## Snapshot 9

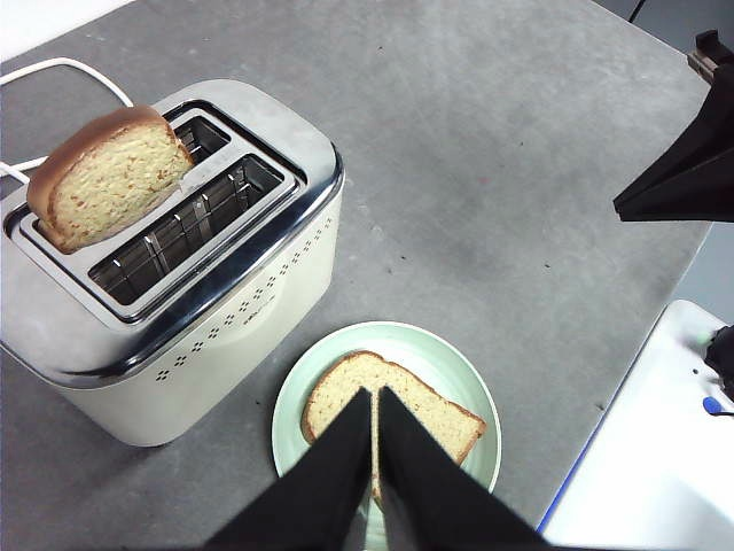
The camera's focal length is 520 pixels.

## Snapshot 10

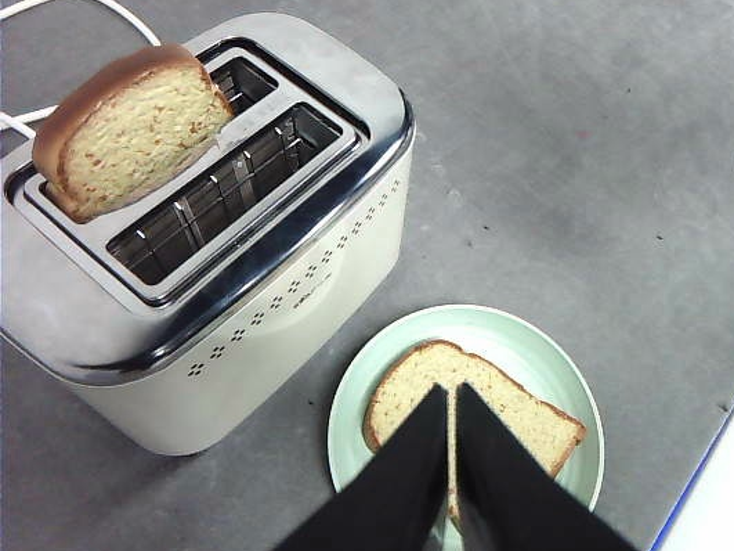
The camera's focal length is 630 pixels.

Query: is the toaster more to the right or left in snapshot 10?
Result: left
